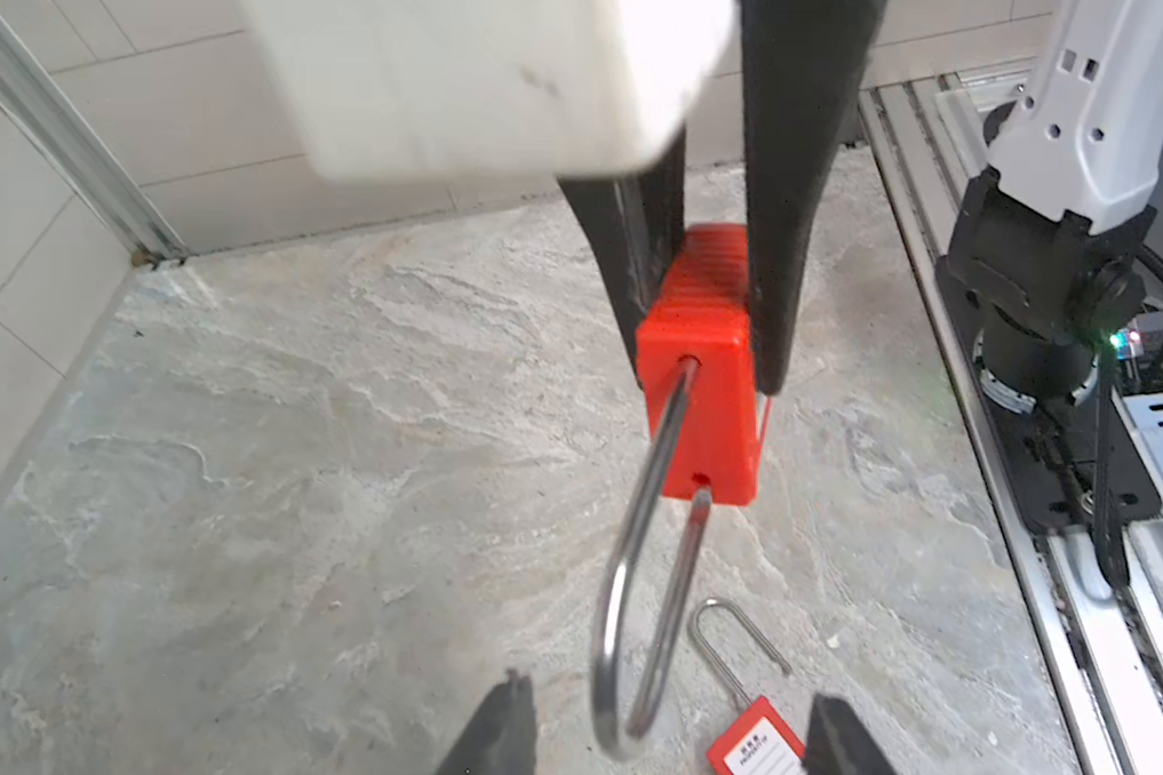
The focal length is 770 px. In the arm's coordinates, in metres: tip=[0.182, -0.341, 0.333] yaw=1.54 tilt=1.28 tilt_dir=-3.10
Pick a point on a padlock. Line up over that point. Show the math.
Padlock: at (758, 752)
Going straight down, the gripper lands: below the image
Gap right in the image ≈ -0.018 m
Gap up in the image ≈ 0.085 m
Image right, in the arm's axes = (cos(yaw), sin(yaw)) = (cos(1.54), sin(1.54)) = (0.031, 1.000)
Image up, in the arm's axes = (-sin(yaw), cos(yaw)) = (-1.000, 0.031)
Move = gap right × image right + gap up × image up = -0.018 × (0.031, 1.000) + 0.085 × (-1.000, 0.031) = (-0.086, -0.015) m
New position = tip + move = (0.182, -0.341) + (-0.086, -0.015) = (0.096, -0.356) m
Length of the move = √((-0.086)² + (-0.015)²) = 0.087 m
Lined up before moving (within 0.02 m)? 0.087 ≥ 0.02, so no
